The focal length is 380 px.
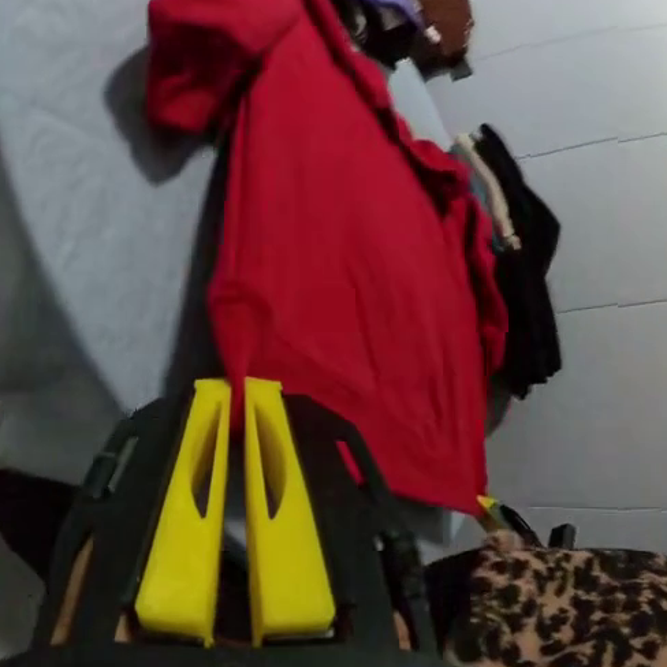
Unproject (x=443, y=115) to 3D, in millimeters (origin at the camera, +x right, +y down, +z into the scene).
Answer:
(524, -956, 1587)

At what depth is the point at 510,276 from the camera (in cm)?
92.1

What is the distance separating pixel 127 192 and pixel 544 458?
1.367m

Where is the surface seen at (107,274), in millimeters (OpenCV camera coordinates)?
(-130, -39, 199)

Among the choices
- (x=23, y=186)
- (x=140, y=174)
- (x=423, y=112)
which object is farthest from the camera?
(x=423, y=112)

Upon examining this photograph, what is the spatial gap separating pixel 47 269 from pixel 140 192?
89 millimetres

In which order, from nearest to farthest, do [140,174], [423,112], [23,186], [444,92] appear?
[23,186] < [140,174] < [423,112] < [444,92]

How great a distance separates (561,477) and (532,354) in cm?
54.8

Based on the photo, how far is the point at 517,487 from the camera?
120.6cm

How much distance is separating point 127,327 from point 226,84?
0.195 m

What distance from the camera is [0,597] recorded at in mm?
585

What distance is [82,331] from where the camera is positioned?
0.181 meters

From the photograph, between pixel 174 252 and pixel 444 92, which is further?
pixel 444 92

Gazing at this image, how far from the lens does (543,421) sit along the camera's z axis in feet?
3.960

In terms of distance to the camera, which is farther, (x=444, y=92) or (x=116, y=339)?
(x=444, y=92)

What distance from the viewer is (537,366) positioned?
886 millimetres

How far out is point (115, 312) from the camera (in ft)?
0.658

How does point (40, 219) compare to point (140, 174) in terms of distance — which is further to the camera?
point (140, 174)

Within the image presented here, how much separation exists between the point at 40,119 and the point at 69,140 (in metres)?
0.023

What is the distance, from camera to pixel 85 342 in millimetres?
181

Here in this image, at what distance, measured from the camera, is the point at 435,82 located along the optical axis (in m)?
1.637

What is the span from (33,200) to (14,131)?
0.048 metres

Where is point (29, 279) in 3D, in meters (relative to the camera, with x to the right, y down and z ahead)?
(-0.167, -0.037, 0.171)
